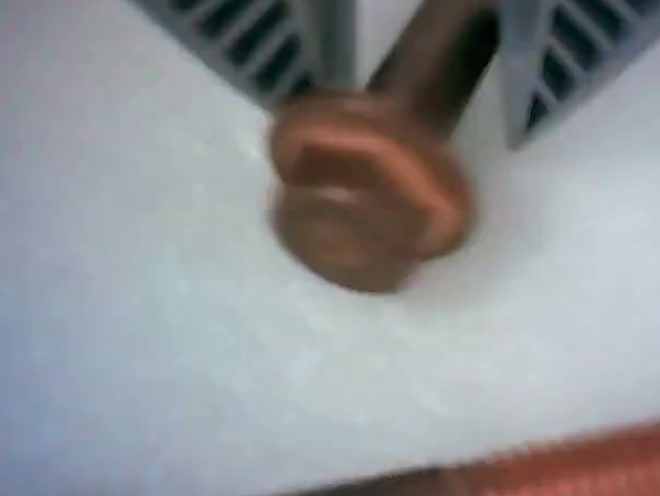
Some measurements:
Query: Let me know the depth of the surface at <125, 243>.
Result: 12.6cm
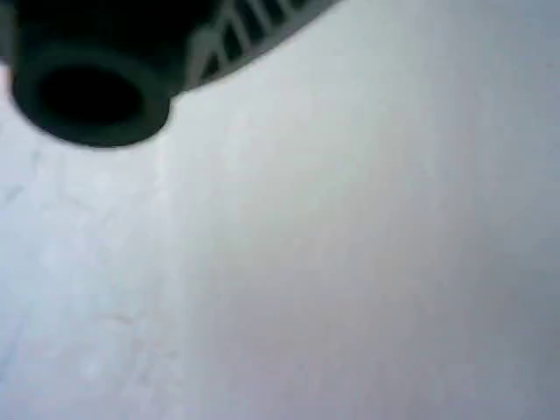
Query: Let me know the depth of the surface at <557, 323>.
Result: 22.0cm
